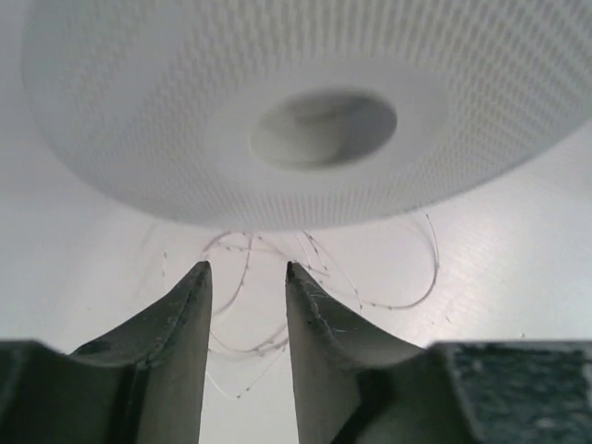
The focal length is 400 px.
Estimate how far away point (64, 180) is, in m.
0.349
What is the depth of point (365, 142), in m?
0.157
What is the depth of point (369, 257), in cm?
33.8
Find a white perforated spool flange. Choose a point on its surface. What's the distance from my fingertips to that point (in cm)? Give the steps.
Where the fingertips would meet: pixel (248, 270), depth ≈ 14.9 cm
White perforated spool flange: pixel (159, 76), depth ≈ 11.0 cm
Forward = object depth - fingertip depth = 11.0 - 14.9 = -3.9 cm
Right of the fingertips ≈ -2.4 cm
Down from the fingertips ≈ -5.9 cm
Straight-line distance = sqrt(forward^2 + right^2 + down^2) = sqrt((-3.9)^2 + (-2.4)^2 + (-5.9)^2) = 7.5 cm
